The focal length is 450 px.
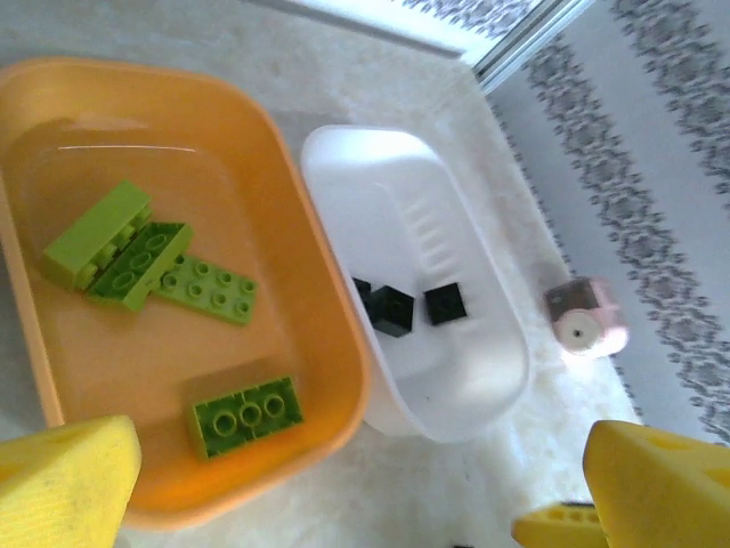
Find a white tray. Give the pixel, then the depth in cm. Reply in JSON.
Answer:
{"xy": [388, 217], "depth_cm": 42.9}

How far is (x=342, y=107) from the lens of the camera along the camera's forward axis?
18.18 inches

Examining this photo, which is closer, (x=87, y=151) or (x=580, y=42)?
(x=87, y=151)

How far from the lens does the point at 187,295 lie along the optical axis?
0.912 feet

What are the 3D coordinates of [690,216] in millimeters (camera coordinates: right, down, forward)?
(418, -77, 556)

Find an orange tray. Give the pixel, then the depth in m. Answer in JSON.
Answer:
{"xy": [114, 354], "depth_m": 0.253}

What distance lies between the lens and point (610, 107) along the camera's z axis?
0.61 m

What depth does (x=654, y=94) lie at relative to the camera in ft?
1.87

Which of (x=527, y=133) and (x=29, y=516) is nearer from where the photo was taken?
(x=29, y=516)

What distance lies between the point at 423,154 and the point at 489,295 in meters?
0.14

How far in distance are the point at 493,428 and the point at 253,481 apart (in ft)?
0.86

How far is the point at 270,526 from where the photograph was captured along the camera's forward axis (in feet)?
0.88

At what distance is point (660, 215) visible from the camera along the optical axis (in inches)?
22.83

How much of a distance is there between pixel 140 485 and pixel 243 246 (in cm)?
16.5

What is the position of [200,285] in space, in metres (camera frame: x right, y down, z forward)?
(-0.099, 0.005, 0.282)

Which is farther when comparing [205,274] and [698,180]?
[698,180]

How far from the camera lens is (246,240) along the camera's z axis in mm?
329

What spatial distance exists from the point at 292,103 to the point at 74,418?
31.6 cm

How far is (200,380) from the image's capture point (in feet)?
0.90
